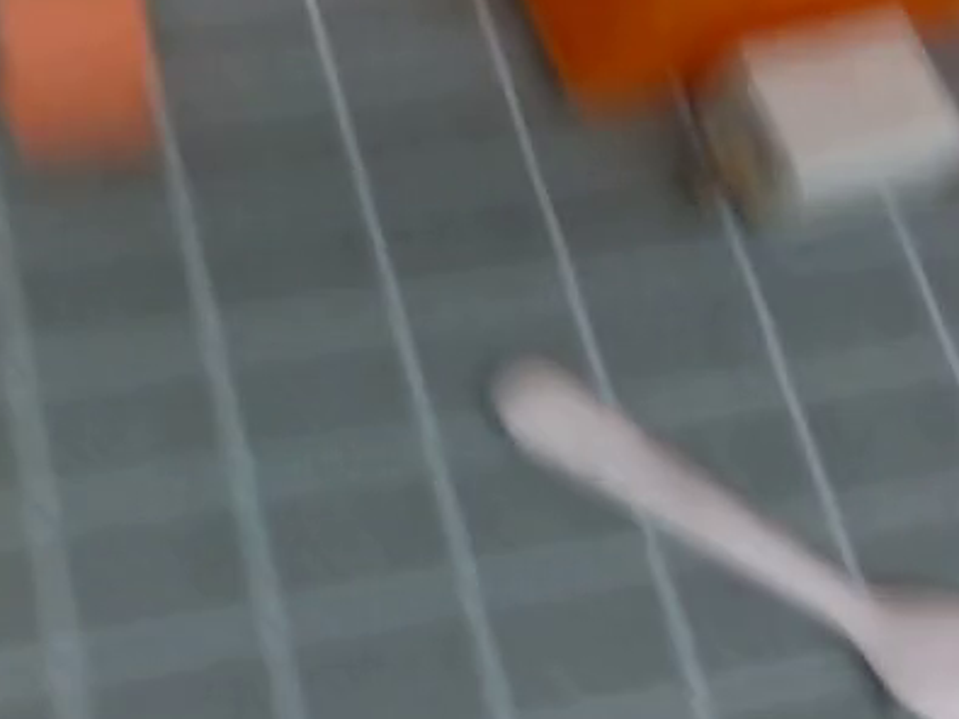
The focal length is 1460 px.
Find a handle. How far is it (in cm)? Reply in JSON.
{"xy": [569, 431], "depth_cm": 39.6}
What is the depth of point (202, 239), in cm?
40.8
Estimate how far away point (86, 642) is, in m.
0.357
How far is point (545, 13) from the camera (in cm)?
42.8
